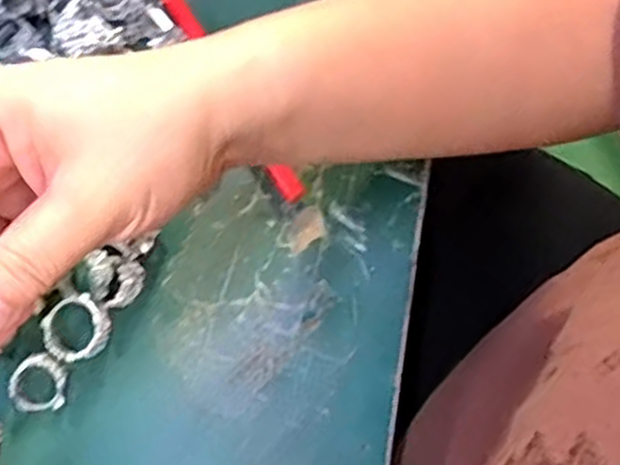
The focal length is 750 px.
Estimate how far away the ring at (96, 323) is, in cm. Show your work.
Endpoints: (40, 326), (111, 326)
True span: about 2.9 cm
Span in the image = 111 - 40 = 71 px
Depth = focal length * true span / span in the image = 750 * 2.9 / 71 = 30.6 cm
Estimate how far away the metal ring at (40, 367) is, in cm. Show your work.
Endpoints: (37, 353), (37, 412)
True span: about 2.4 cm
Span in the image = 412 - 353 = 59 px
Depth = focal length * true span / span in the image = 750 * 2.4 / 59 = 30.5 cm
